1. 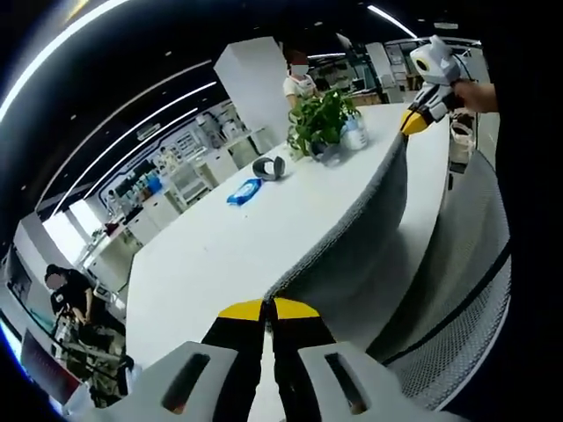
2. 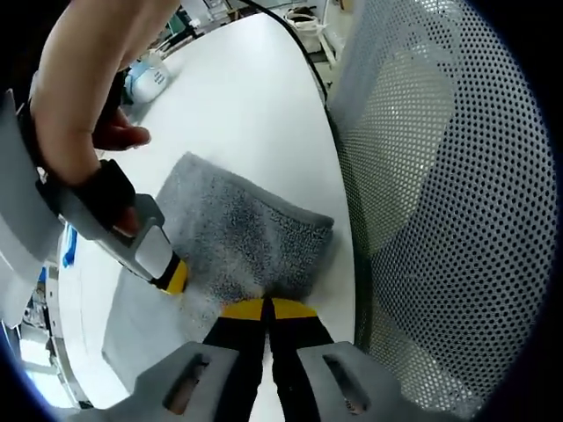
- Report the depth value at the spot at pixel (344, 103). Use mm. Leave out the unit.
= 157
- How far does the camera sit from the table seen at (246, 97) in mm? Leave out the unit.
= 224
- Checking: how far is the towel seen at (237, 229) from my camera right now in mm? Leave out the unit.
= 136
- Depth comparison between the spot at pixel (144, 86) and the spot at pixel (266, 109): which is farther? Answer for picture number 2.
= spot at pixel (144, 86)
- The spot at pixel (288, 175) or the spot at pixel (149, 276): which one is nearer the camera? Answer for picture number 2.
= spot at pixel (149, 276)
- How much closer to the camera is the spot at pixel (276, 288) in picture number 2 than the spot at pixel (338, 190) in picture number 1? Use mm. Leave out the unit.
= 465
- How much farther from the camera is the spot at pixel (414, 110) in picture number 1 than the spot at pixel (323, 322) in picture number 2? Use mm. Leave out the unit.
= 95
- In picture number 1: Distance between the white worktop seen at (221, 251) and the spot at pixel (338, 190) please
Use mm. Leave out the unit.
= 438
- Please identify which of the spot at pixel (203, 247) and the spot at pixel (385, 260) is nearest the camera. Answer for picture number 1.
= spot at pixel (385, 260)
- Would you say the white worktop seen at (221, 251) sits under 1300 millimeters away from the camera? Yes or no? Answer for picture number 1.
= yes
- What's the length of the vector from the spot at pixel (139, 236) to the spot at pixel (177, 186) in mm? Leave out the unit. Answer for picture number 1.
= 1003
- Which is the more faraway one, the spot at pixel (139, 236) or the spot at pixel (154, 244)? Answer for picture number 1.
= spot at pixel (139, 236)
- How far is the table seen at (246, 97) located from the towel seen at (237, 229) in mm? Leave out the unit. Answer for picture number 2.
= 197
